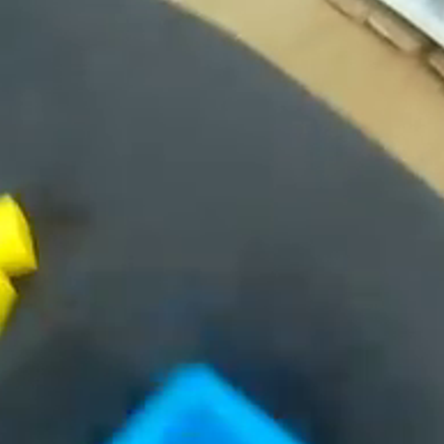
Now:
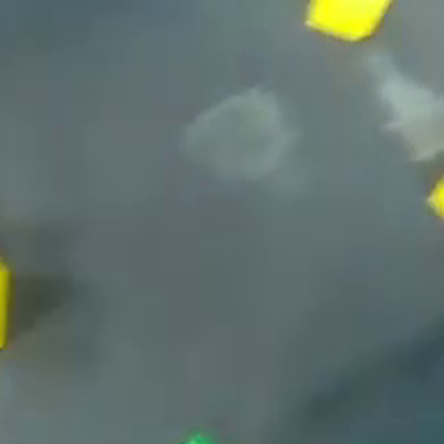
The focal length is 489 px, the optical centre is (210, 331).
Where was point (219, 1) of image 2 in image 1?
out of view
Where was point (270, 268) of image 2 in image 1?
out of view
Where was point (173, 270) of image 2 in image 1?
out of view
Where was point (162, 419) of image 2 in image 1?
out of view
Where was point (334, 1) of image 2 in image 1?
out of view
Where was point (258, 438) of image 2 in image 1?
out of view
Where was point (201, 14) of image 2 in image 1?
out of view
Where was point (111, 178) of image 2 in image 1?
out of view
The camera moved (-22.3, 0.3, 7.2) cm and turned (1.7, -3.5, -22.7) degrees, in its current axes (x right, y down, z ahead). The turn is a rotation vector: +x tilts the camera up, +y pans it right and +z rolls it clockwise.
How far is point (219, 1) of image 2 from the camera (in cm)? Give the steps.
Same point in image 1: out of view, so can't triangulate
Depth by eye ≈ 20.9 cm
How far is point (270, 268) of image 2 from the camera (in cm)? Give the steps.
Same point in image 1: out of view, so can't triangulate
Depth by eye ≈ 18.6 cm
